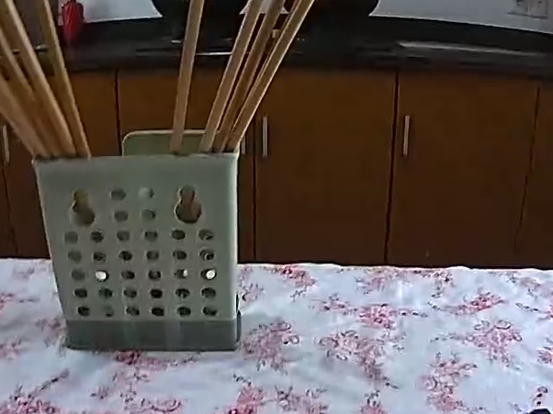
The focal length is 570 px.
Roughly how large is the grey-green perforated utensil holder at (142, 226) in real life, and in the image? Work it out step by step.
True size ≈ 15.4 cm
Edge pixels: (136, 134), (140, 350)
Size in pixels = √((140 - 136)² + (350 - 134)²) = 216 px
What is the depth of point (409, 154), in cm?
150.7
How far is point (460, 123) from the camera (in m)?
1.47
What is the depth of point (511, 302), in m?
0.46
